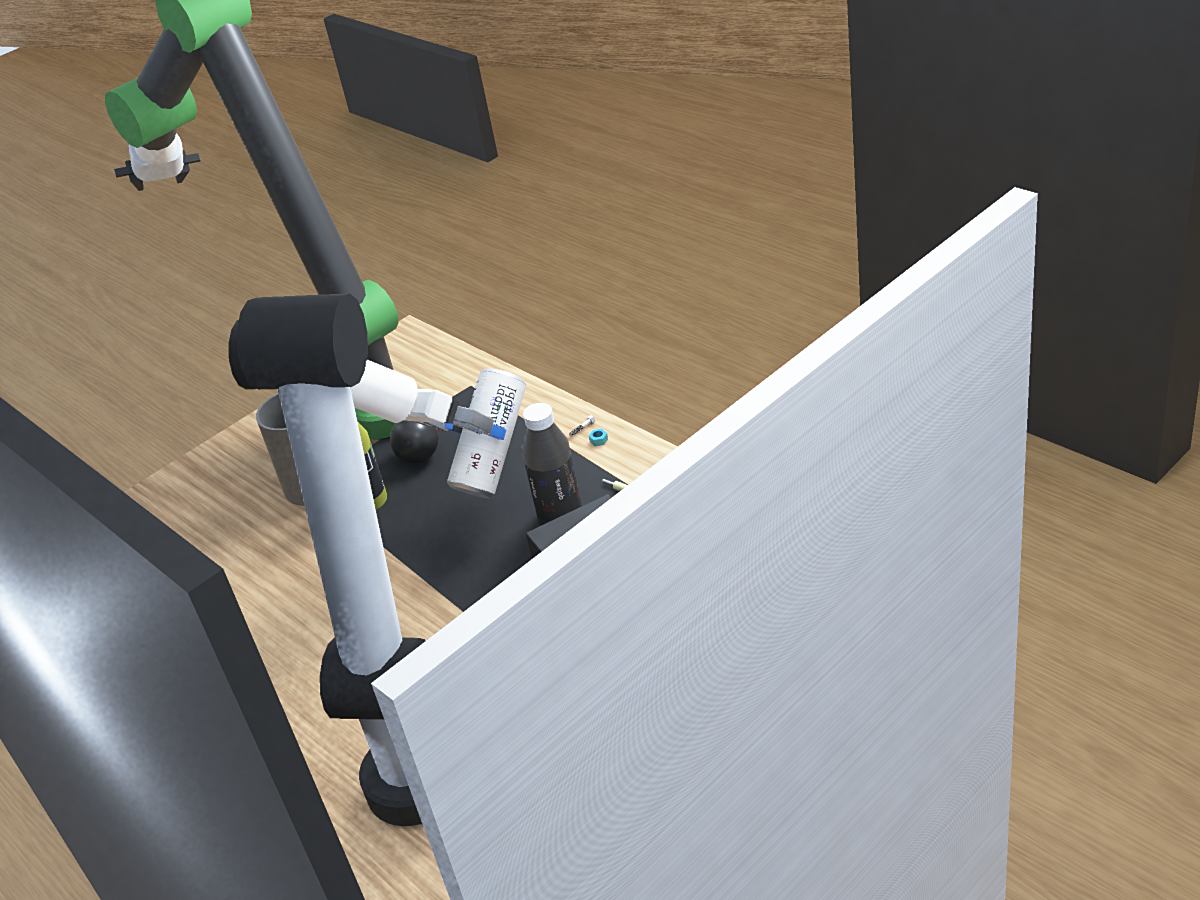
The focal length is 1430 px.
| Distance (the can at pixel (482,448), the bottle at pixel (549,465)) | 0.08 meters. |
| the nut at pixel (598,437) distance to camera | 1.67 meters. |
| straight-line distance the point at (820,413) to the ball at pixel (413,441) | 0.76 meters. |
| the point at (778,304)-the bottle at pixel (549,465) closer to camera | The bottle at pixel (549,465). |
| depth to the ball at pixel (413,441) | 1.66 meters. |
| depth to the can at pixel (482,448) | 1.53 meters. |
| shallower of the point at (990,479) and the point at (820,413) | The point at (820,413). |
| the point at (370,721) z distance from camera | 1.22 meters. |
